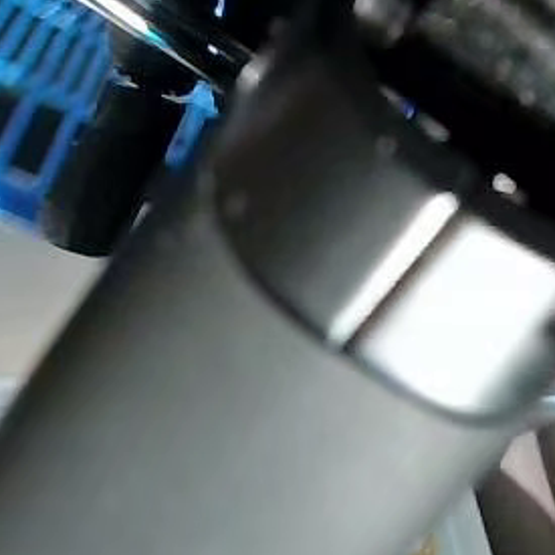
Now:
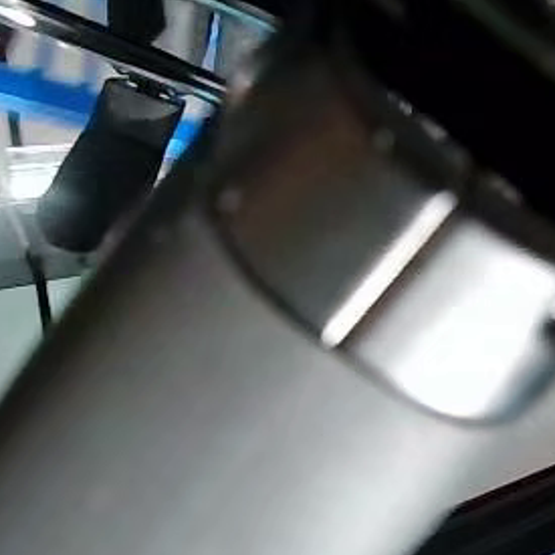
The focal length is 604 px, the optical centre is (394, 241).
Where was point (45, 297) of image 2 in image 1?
out of view
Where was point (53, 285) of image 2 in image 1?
out of view
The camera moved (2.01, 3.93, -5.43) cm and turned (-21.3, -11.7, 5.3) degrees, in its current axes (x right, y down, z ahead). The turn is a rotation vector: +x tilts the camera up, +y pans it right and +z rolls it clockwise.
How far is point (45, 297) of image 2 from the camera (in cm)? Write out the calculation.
Same point in image 1: out of view, so can't triangulate
Depth by eye: about 67.3 cm
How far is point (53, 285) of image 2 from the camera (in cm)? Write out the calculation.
Same point in image 1: out of view, so can't triangulate
Depth by eye: about 66.3 cm
